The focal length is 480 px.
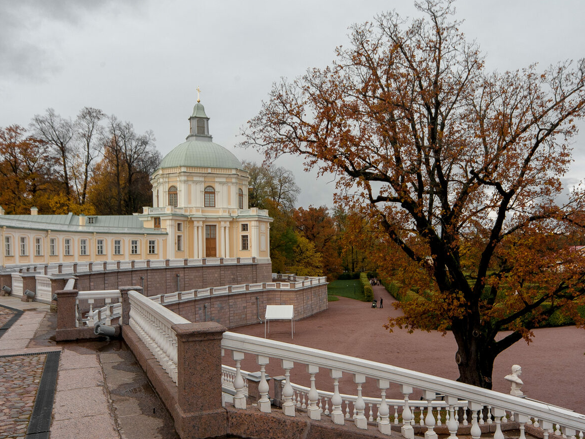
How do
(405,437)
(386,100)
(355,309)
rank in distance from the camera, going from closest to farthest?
(405,437)
(386,100)
(355,309)

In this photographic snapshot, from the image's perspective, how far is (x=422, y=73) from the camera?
514 inches

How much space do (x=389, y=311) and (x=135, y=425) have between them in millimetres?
41446

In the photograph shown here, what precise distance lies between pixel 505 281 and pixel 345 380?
29.3 feet

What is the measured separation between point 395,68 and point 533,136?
416cm

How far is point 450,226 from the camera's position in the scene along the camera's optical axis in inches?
494

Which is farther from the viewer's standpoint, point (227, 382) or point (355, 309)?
point (355, 309)

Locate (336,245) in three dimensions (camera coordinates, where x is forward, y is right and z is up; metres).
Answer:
(67.73, 6.27, -3.71)

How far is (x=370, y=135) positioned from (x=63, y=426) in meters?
10.2

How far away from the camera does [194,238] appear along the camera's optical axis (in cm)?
5217

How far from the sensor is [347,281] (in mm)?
74744

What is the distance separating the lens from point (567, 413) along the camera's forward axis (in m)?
5.88

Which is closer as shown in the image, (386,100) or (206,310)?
(386,100)

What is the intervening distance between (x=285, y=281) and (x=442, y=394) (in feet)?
144

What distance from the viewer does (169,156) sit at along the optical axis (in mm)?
54806

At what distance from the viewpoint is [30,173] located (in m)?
50.3

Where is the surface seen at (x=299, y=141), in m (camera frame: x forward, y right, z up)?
(13.34, 0.19, 2.14)

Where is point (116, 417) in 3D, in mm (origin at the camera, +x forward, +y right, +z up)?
(5067, -1861, -2098)

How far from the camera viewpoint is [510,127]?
1274 centimetres

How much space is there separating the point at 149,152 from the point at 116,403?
195 ft

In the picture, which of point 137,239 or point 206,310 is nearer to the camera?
point 206,310

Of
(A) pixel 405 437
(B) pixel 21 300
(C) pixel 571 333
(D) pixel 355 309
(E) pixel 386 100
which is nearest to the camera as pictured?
(A) pixel 405 437

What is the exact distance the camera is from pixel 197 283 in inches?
1623
